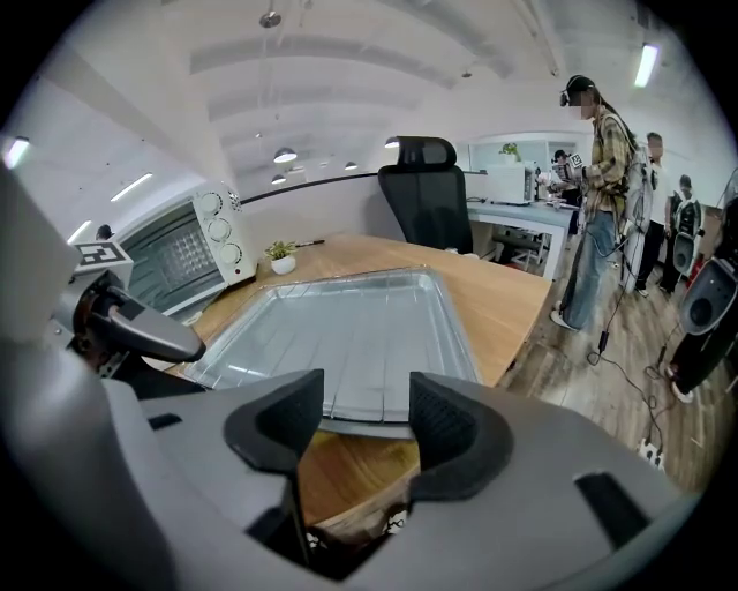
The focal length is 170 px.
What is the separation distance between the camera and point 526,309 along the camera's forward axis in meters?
0.161

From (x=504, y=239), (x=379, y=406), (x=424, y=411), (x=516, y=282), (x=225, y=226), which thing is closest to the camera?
(x=424, y=411)

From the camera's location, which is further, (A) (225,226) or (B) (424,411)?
(A) (225,226)

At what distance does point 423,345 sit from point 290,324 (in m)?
0.174

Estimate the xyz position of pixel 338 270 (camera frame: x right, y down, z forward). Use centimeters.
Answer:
(-6.3, -3.6, 36.5)

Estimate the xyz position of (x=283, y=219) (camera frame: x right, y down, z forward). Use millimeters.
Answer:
(-354, -281, 653)

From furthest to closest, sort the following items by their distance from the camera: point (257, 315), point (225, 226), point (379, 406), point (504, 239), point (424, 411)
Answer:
point (504, 239) > point (225, 226) > point (257, 315) > point (379, 406) > point (424, 411)

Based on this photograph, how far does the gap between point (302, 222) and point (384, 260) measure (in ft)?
1.671

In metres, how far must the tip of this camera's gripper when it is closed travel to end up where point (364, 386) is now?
0.037

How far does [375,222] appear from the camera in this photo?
34.45 inches

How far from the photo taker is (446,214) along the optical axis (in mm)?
769

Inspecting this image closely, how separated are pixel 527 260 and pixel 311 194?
7.053ft

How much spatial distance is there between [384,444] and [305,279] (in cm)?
32.3

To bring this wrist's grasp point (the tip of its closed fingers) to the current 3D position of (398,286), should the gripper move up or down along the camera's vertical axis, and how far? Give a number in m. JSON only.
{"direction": "up", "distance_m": 0.054}

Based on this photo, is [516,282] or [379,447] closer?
[379,447]

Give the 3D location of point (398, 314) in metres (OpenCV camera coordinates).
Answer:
(0.036, 0.032, 0.204)

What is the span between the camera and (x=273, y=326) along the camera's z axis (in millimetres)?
225

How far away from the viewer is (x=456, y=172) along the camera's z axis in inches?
29.59

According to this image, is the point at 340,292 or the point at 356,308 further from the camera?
the point at 340,292

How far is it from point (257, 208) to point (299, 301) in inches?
22.26

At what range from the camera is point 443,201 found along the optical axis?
75.6cm

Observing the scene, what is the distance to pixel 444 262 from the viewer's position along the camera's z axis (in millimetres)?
307

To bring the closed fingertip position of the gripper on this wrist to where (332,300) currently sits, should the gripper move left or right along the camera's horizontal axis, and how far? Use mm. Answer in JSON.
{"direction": "left", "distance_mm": 47}

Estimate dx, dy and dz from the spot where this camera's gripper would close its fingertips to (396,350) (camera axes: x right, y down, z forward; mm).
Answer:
(33, 7, 52)

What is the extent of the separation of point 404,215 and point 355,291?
0.571 meters

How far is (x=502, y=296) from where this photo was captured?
193 millimetres

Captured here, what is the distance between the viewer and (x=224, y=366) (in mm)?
166
